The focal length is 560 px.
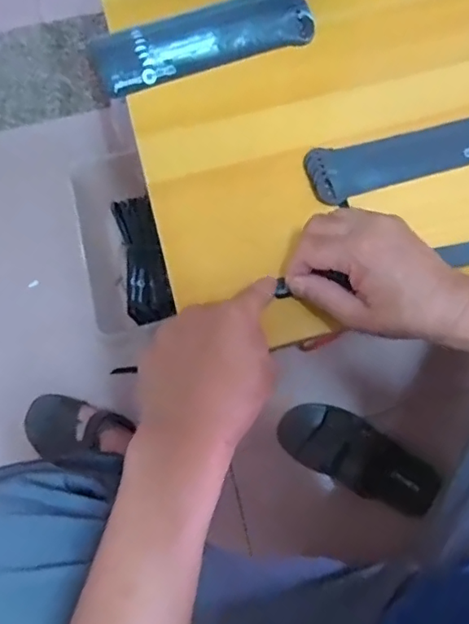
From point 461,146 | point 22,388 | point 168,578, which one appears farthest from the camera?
point 22,388

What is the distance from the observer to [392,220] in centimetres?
38.4

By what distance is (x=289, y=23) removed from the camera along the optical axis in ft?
1.668

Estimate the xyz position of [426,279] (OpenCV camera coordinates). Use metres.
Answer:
(0.130, -0.022, 0.374)

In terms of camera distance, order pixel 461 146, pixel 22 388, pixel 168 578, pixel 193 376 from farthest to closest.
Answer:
pixel 22 388
pixel 461 146
pixel 193 376
pixel 168 578

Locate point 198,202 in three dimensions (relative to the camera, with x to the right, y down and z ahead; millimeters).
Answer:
(-31, -95, 485)

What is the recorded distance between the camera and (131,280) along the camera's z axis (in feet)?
2.928

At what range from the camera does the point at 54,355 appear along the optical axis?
0.982 m

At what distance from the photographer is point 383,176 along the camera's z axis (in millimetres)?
474

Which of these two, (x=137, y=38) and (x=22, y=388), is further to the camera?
(x=22, y=388)

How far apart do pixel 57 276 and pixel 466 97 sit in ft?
2.408

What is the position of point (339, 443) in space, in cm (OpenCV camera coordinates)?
(16.0, 20.1, 86.0)

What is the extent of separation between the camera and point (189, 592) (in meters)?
0.294

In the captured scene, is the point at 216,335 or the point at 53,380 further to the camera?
the point at 53,380

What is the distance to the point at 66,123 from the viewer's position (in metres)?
1.026

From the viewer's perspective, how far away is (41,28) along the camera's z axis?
112.8 centimetres

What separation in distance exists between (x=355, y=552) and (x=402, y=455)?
0.234m

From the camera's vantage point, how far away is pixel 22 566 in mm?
397

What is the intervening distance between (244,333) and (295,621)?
0.257 m

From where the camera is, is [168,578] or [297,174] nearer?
[168,578]

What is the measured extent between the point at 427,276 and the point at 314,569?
270 mm

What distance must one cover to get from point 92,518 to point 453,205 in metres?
0.384

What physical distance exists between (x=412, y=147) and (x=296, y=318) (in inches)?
7.31
